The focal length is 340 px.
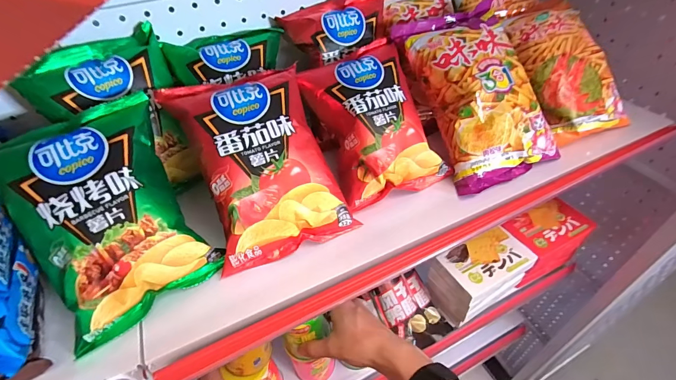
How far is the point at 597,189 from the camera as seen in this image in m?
0.650

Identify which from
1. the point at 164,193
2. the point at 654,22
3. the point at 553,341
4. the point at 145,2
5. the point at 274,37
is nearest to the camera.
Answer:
the point at 164,193

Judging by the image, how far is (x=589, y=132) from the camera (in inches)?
16.68

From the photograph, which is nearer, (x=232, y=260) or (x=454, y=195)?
(x=232, y=260)

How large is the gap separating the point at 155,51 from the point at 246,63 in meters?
0.093

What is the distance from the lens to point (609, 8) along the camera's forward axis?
0.550 meters

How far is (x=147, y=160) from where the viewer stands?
11.86 inches

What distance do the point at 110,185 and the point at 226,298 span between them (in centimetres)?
13.8

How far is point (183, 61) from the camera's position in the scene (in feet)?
1.196

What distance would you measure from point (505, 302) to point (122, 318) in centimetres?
61.7

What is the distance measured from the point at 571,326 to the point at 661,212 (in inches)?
14.18

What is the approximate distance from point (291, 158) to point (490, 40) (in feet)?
0.902

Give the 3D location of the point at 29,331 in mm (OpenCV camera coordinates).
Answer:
(-233, 106, 253)

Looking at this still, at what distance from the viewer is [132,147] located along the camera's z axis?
29.1 centimetres

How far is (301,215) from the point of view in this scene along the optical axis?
0.315 m

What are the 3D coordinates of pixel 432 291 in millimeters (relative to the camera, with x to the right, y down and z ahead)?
(170, 182, 601)

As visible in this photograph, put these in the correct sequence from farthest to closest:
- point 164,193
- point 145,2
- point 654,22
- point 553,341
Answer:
point 553,341 > point 654,22 > point 145,2 > point 164,193

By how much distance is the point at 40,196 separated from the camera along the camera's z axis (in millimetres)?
257

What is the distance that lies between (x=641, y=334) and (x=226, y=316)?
4.627 ft

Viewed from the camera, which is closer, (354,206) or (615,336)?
(354,206)

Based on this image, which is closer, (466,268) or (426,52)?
(426,52)

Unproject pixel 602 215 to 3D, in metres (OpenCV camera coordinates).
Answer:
(0.521, 0.050, 0.660)

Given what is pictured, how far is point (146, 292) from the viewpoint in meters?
0.298
